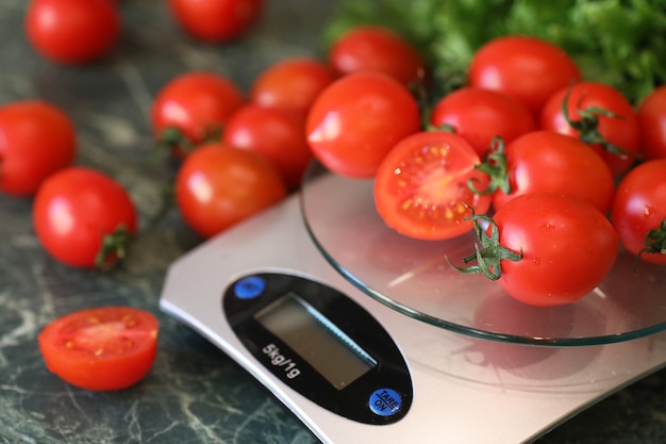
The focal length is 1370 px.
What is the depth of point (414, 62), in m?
0.656
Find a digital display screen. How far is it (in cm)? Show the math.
Location: (316, 340)
Opposite edges: (270, 305), (362, 375)
Apparent size = √((362 − 270)² + (375 − 305)²) = 116 px
Physical size ≈ 4.3 cm
Depth = focal length × physical size / apparent size = 1370 × 4.3 / 116 = 50.8 cm
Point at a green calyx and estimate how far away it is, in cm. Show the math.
Location: (593, 127)
Opposite edges: (563, 100), (638, 158)
Apparent size = √((638 − 563)² + (158 − 100)²) = 95 px
Physical size ≈ 3.5 cm
Depth = focal length × physical size / apparent size = 1370 × 3.5 / 95 = 50.5 cm
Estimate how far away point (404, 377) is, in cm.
48.8
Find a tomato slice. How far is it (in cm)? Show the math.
Location: (101, 347)
Opposite edges: (42, 351), (156, 342)
Apparent size = √((156 − 42)² + (351 − 342)²) = 114 px
Physical size ≈ 4.3 cm
Depth = focal length × physical size / apparent size = 1370 × 4.3 / 114 = 51.7 cm
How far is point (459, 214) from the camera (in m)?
0.493
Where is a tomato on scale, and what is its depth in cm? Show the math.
Location: (544, 247)
Opposite edges: (463, 260), (618, 245)
Apparent size = √((618 − 463)² + (260 − 245)²) = 156 px
Physical size ≈ 5.3 cm
Depth = focal length × physical size / apparent size = 1370 × 5.3 / 156 = 46.5 cm
